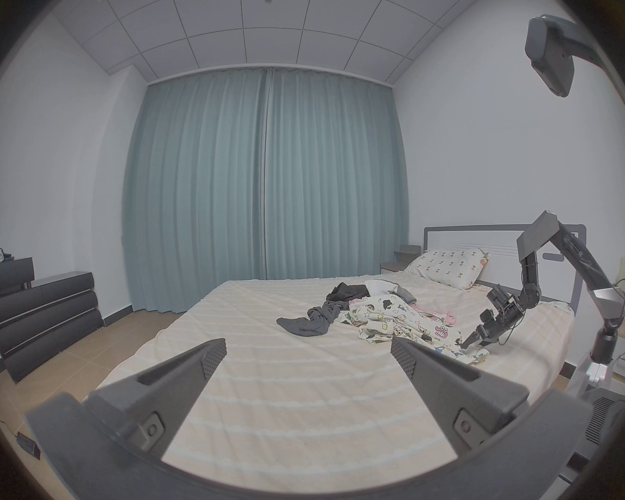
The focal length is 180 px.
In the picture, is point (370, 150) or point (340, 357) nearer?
point (340, 357)

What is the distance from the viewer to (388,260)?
2.045m

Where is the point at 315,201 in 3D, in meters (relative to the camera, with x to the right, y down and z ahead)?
(0.036, -0.489, 1.763)

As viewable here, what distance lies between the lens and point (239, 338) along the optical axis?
572 mm

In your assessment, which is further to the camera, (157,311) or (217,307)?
(157,311)

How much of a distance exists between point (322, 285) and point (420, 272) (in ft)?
2.758

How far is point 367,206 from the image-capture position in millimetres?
1878

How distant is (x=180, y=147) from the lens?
1.433 m

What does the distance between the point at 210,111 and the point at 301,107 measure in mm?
1025

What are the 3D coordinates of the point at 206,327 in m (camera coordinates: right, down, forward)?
(-0.446, 0.324, 0.630)

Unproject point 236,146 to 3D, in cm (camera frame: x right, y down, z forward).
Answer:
(-76.3, -105.8, 156.0)

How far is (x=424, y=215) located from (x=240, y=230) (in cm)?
193.9

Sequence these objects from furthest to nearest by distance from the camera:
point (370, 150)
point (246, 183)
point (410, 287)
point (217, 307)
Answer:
point (370, 150) > point (246, 183) > point (410, 287) > point (217, 307)

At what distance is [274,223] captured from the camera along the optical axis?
168.7 cm

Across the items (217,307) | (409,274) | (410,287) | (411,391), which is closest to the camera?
(411,391)

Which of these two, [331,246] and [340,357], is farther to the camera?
[331,246]

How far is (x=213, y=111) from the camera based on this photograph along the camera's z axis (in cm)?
146.5

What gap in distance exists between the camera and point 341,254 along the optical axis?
6.110 feet

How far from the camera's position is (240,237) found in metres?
1.641

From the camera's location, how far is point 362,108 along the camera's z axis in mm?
1798

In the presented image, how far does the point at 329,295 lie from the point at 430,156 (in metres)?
1.796

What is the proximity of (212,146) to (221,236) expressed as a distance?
3.116ft

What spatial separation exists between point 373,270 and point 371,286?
1128 mm
